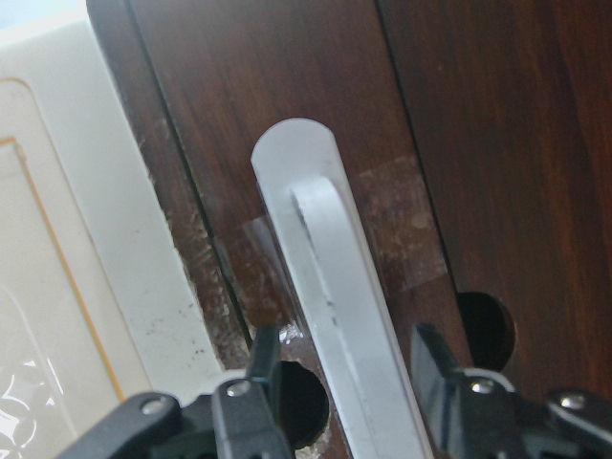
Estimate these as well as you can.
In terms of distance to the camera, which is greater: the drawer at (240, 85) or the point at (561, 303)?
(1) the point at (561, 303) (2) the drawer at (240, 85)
(1)
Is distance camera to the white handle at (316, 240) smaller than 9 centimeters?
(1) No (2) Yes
(1)
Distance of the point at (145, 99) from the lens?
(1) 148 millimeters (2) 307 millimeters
(1)
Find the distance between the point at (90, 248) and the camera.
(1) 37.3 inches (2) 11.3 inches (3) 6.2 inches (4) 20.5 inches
(3)
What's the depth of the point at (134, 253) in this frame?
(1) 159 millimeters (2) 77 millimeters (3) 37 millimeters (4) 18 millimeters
(1)
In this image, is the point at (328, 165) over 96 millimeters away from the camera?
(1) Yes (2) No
(1)
